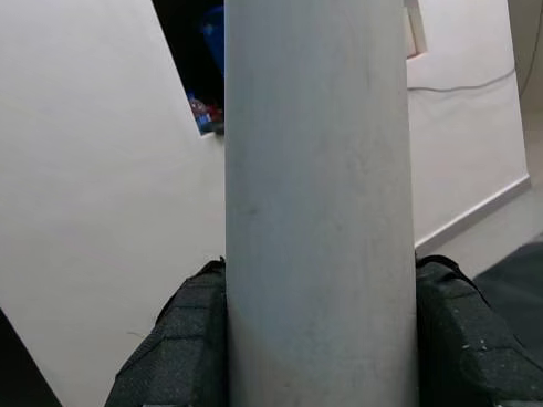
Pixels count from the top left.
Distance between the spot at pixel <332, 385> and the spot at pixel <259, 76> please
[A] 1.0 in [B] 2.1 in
B

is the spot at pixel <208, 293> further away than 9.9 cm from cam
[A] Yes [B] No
B

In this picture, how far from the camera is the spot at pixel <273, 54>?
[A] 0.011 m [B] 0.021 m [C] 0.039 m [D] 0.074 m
D

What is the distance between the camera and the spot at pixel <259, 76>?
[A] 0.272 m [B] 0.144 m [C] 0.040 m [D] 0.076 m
D

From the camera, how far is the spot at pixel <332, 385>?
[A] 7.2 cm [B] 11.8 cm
A

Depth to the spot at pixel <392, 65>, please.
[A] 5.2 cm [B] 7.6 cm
B

